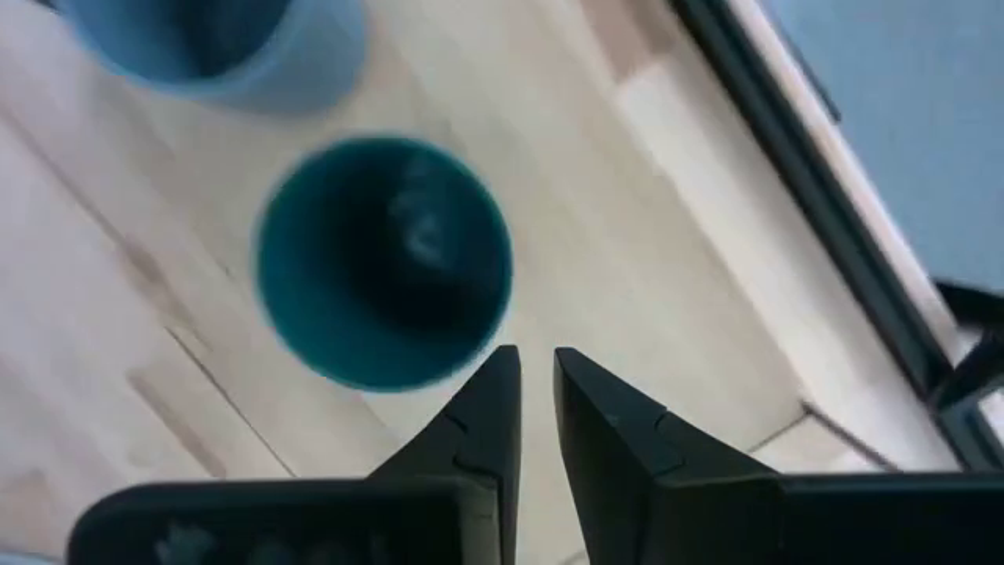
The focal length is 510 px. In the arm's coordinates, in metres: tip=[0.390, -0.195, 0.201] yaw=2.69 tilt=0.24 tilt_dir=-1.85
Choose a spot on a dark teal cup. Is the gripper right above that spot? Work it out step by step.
Dark teal cup: at (381, 258)
Going straight down, the gripper lands at: (533, 277)
Offset right in the image ≈ -0.077 m
Offset up in the image ≈ 0.010 m
Image right, in the arm's axes = (cos(yaw), sin(yaw)) = (cos(2.69), sin(2.69)) = (-0.900, 0.436)
Image up, in the arm's axes = (-sin(yaw), cos(yaw)) = (-0.436, -0.900)
Move = offset right · image right + offset up · image up = -0.077 · (-0.900, 0.436) + 0.010 · (-0.436, -0.900) = (0.065, -0.043) m
Goal = tip + move = (0.390, -0.195) + (0.065, -0.043) = (0.455, -0.238) m
Length of the move = √(0.065² + (-0.043)²) = 0.078 m
Lined up (within 0.02 m)? 0.078 ≥ 0.02, so no
